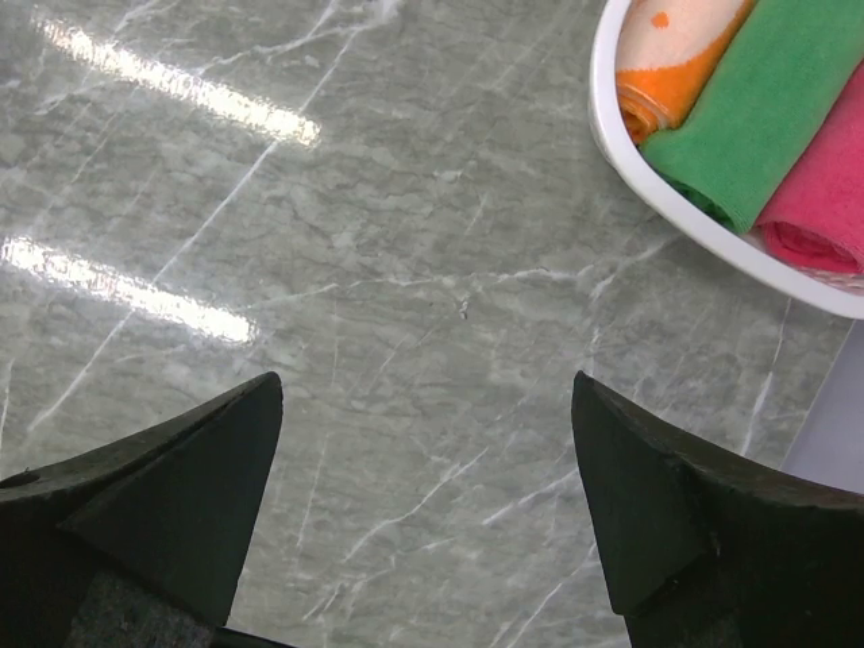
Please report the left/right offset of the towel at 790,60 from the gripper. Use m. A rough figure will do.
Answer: It's 0.18 m right.
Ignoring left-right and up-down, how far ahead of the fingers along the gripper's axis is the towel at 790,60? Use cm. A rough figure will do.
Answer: Roughly 19 cm.
